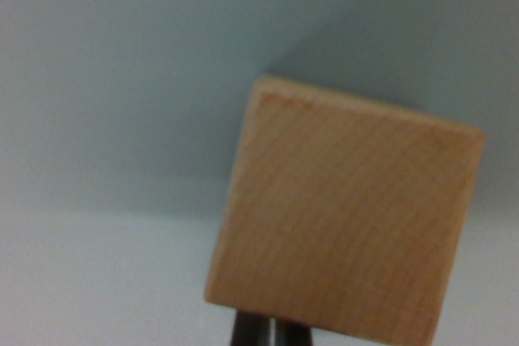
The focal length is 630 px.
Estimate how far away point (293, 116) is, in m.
0.12
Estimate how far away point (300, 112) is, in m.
0.12
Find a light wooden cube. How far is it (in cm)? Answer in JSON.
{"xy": [351, 185], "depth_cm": 12.1}
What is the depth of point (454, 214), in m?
0.12
